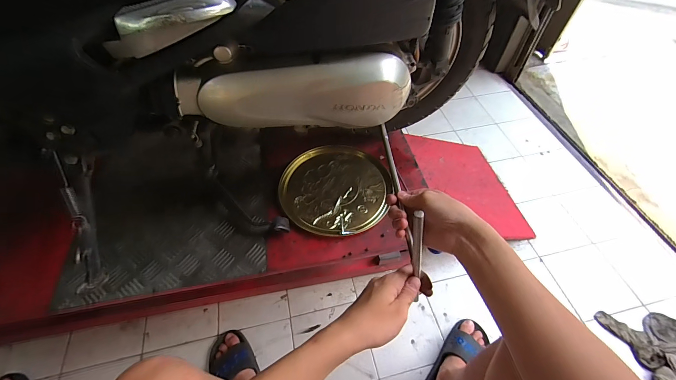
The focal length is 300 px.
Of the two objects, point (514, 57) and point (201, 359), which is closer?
point (201, 359)

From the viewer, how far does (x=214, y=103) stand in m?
0.450

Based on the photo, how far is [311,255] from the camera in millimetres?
613

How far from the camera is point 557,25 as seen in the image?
1.604 meters

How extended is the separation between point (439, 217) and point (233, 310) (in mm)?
722

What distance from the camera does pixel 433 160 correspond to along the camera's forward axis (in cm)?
102.5

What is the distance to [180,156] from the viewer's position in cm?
79.5

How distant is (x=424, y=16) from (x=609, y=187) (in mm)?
1189

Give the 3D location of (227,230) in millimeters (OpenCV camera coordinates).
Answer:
(-237, 88, 638)

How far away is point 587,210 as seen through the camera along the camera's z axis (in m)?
1.063

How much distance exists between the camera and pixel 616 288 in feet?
2.875

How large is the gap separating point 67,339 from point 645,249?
1.778m

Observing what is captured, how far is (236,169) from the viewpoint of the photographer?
0.740 m

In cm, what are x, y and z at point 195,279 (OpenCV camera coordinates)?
(-27.8, 17.4, 57.7)

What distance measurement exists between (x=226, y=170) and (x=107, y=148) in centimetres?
28.8

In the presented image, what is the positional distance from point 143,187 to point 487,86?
1499mm

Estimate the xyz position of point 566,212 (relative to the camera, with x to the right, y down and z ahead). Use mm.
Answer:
(823, 82, 1067)

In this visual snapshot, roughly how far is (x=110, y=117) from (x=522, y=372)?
23.96 inches

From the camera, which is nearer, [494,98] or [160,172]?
[160,172]

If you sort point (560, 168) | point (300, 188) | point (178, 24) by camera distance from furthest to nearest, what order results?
1. point (560, 168)
2. point (300, 188)
3. point (178, 24)

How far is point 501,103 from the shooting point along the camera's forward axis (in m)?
1.414

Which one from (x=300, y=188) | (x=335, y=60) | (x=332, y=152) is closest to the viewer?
(x=335, y=60)

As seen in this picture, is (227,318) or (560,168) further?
(560,168)
